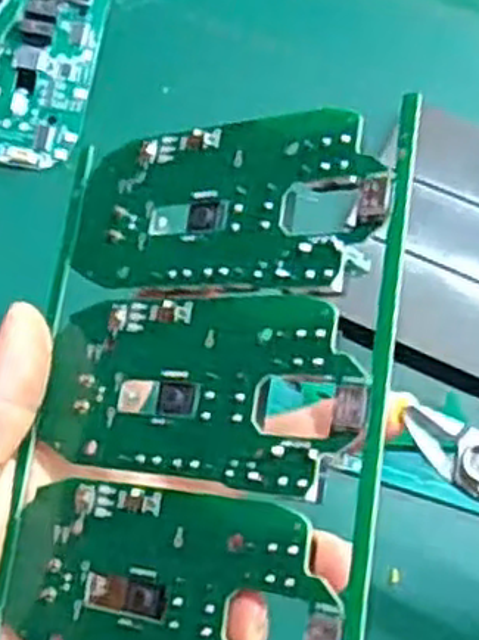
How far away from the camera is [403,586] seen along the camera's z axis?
0.320m

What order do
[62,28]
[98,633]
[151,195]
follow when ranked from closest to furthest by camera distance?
[98,633] → [151,195] → [62,28]

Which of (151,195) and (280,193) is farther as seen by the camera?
(151,195)

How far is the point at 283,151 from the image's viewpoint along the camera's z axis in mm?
239

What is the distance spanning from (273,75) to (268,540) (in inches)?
9.40

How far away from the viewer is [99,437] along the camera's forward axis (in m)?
0.249

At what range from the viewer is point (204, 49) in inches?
15.83

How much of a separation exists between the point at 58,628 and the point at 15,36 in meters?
0.245

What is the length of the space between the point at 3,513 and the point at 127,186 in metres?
0.096

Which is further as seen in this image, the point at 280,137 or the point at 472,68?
the point at 472,68

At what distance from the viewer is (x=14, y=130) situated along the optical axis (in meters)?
0.379

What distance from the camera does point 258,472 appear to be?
21.8 cm

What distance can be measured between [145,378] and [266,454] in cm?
4.5

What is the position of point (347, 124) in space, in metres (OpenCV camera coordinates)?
(0.026, -0.047, 0.229)

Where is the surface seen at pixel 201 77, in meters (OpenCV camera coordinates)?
(-0.016, -0.102, 0.396)

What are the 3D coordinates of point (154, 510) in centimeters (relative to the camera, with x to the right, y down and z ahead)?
(-2.1, 4.6, 23.2)

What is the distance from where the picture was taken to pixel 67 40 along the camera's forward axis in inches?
15.25

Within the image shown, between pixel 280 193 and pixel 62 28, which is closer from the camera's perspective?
pixel 280 193

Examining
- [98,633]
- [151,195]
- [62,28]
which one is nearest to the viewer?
[98,633]

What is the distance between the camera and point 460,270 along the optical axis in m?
0.353

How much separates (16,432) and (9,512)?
2.2 centimetres

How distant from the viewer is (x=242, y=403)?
0.740 ft

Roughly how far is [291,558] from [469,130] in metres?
0.232
